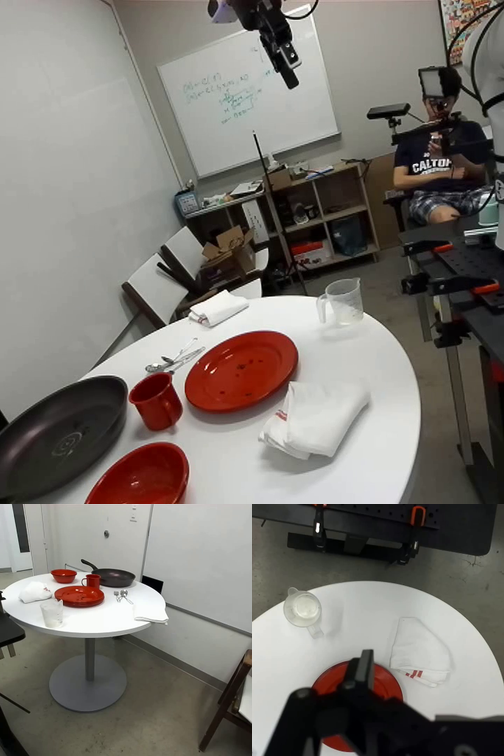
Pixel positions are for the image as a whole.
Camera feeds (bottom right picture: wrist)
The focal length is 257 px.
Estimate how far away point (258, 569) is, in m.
1.328
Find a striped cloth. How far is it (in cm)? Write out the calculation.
Pixel: (420, 647)
Opposite edges: (410, 677), (431, 632)
Apparent size = √((431 - 410)² + (677 - 632)²) = 50 px
Real size ≈ 14.7 cm
Distance from the camera = focal length · real size / apparent size = 257 · 14.7 / 50 = 75.6 cm
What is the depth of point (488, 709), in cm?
82.5
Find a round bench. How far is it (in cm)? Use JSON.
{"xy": [366, 603], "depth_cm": 69.8}
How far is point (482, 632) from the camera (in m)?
1.674
